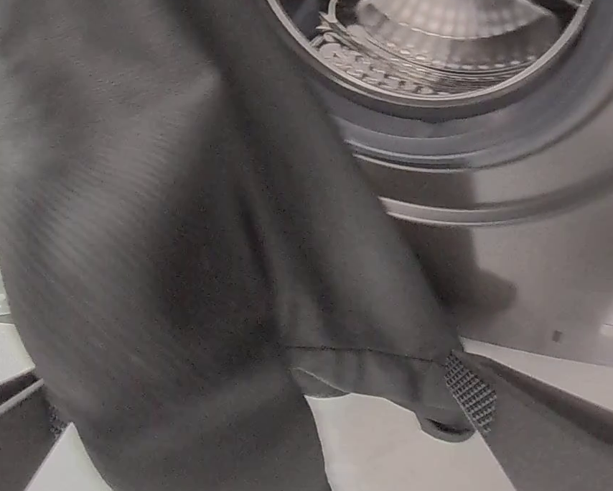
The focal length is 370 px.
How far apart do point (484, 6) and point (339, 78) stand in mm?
253

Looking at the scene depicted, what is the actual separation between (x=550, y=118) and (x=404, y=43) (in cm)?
34.5

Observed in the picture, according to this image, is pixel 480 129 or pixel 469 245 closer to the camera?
pixel 480 129

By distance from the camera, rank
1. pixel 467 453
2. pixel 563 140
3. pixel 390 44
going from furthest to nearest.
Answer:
pixel 390 44
pixel 467 453
pixel 563 140

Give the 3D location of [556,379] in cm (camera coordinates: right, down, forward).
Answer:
(30.3, 17.2, 41.3)

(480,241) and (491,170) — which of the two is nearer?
(491,170)

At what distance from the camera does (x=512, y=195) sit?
0.281 metres

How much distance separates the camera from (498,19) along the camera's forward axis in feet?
1.337

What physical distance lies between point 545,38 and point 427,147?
302mm

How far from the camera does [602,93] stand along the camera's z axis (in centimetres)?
18.4

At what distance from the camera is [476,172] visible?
0.281 m

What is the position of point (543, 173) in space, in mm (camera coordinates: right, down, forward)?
(177, -46, 252)

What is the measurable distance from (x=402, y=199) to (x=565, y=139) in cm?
15.7

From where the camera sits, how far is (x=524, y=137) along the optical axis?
235 millimetres

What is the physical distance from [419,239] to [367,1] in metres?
0.368

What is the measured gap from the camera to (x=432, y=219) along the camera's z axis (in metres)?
0.343

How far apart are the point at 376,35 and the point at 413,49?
62 mm

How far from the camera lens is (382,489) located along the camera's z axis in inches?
15.83

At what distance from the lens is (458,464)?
1.291 ft

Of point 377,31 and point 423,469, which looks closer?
point 423,469

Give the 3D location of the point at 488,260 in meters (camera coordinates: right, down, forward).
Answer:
(0.173, 0.019, 0.346)

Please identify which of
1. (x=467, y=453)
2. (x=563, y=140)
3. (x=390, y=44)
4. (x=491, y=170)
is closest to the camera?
(x=563, y=140)

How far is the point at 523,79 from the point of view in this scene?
0.264m
